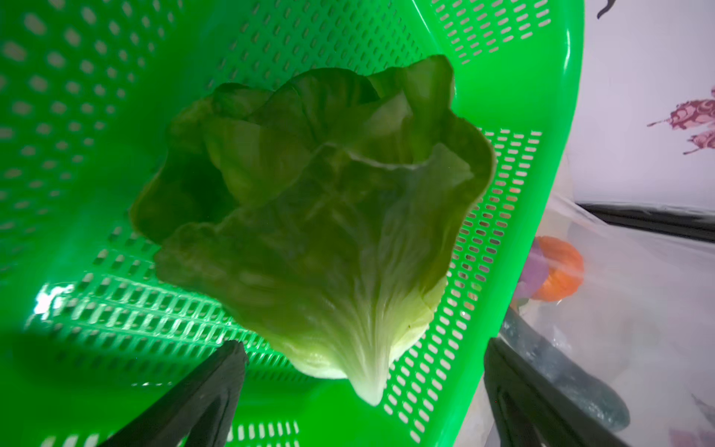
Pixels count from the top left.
how far r the fingers from the orange pumpkin
Answer: 299 millimeters.
